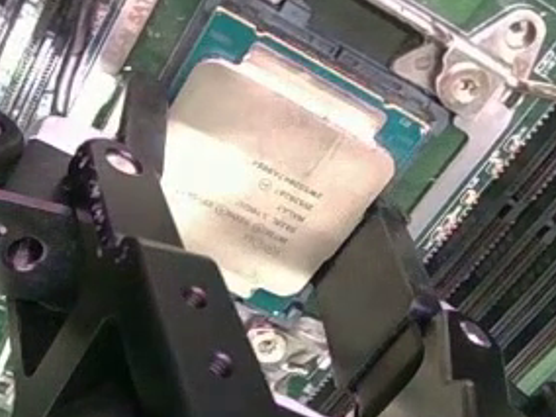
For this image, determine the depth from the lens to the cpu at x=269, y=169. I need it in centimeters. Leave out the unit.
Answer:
14.4
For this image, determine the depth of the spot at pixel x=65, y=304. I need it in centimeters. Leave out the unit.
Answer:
10.6
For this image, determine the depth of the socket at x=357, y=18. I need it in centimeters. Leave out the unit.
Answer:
14.4
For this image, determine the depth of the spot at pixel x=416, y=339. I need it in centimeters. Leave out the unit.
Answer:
11.9
